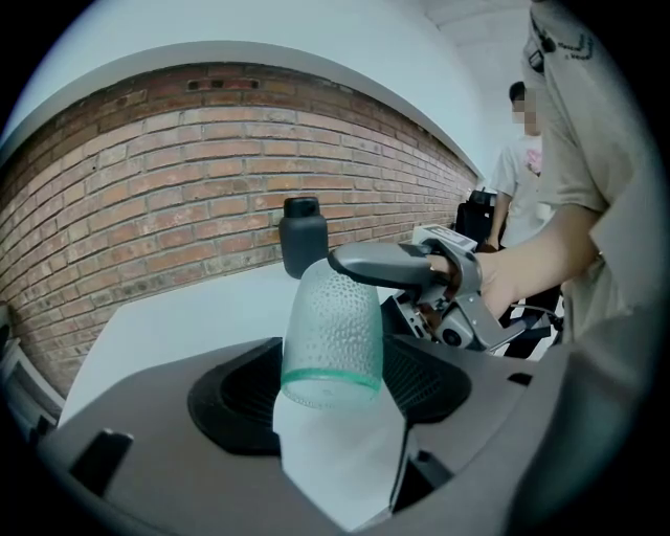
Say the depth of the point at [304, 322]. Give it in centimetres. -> 8.6 centimetres.
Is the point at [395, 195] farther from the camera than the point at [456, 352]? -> Yep.
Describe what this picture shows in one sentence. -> A wide-angle view from a gripper shows a white table against a brick wall, with drinkware on it or just above it, a person's arm reaching in from the right, and another person standing in the background.
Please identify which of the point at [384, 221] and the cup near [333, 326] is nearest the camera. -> The cup near [333, 326].
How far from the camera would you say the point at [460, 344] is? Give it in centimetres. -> 9.7 centimetres.
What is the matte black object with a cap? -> It is a bottle.
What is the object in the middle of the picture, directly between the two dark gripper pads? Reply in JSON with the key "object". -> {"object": "clear textured glass cup"}
